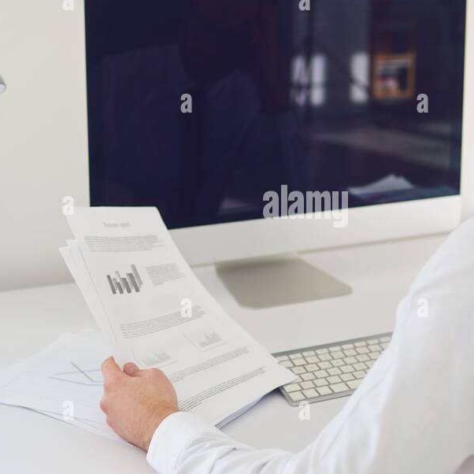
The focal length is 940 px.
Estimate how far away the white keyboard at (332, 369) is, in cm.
137.1
